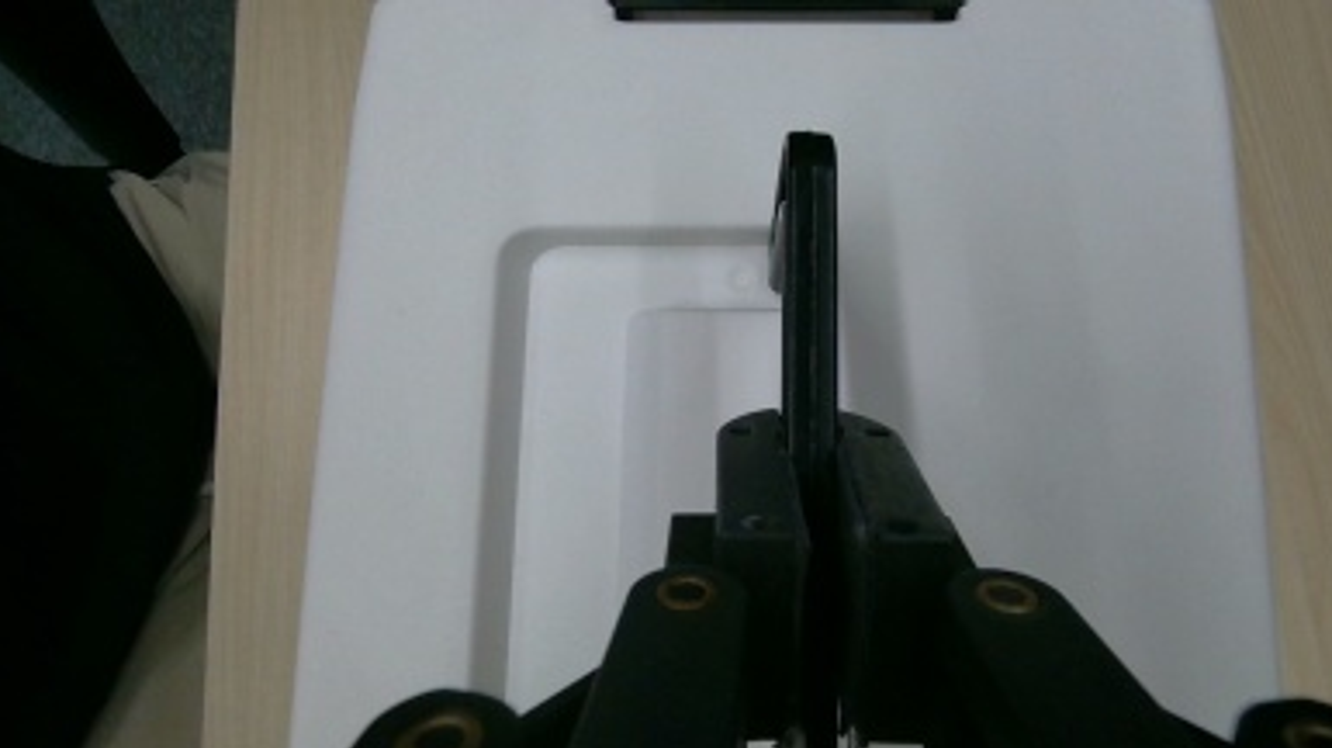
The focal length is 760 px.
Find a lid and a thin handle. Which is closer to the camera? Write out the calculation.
Lid: pixel (1032, 261), depth ≈ 12.5 cm
Thin handle: pixel (807, 261), depth ≈ 9.2 cm
Comparison: 9.2 < 12.5
Closer to the camera: thin handle
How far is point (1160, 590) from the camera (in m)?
0.11
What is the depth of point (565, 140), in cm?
13.6
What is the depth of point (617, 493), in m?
0.12
